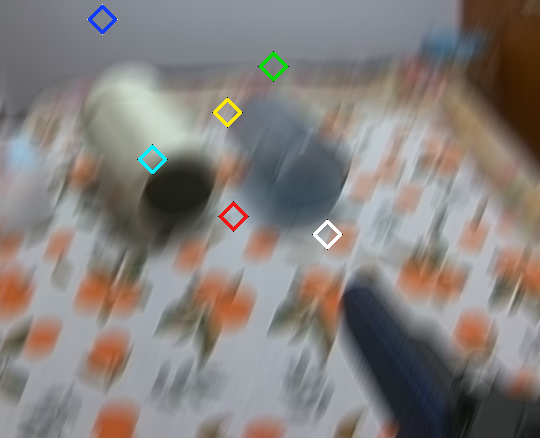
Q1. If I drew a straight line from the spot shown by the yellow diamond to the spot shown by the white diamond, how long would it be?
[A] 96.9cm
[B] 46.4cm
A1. [A] 96.9cm

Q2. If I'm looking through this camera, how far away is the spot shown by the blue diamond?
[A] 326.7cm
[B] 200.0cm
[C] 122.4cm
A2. [B] 200.0cm

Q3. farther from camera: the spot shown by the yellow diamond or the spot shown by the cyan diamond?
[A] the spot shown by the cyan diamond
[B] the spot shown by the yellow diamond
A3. [B] the spot shown by the yellow diamond

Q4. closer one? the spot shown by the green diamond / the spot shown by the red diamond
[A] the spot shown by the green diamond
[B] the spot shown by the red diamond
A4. [B] the spot shown by the red diamond

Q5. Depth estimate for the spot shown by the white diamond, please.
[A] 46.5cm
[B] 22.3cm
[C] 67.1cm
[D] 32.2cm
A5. [D] 32.2cm

